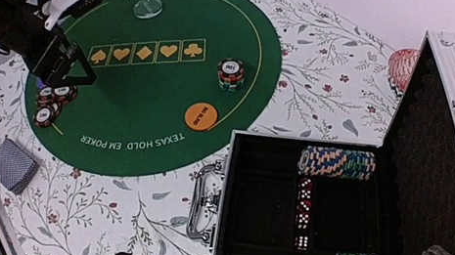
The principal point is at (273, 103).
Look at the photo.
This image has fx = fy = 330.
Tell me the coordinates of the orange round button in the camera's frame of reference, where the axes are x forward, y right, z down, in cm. (49.1, -10.8, 1.8)
